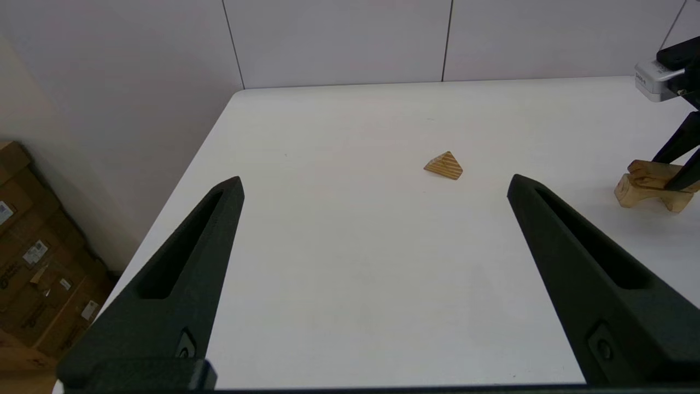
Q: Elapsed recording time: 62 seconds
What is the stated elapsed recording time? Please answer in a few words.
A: 62 seconds
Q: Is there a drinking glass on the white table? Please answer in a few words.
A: No, there is not.
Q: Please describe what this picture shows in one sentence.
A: A pair of black gripper jaws is positioned over a white table bearing a small striped wooden wedge, while another gripper at the right holds a wooden piece by an arched block, and cardboard boxes are stacked at the left.
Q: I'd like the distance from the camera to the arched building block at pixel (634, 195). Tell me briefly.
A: Roughly 40 cm.
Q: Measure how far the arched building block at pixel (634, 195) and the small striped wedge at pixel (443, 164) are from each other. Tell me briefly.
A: ~22 cm
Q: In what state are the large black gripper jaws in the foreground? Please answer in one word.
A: Open
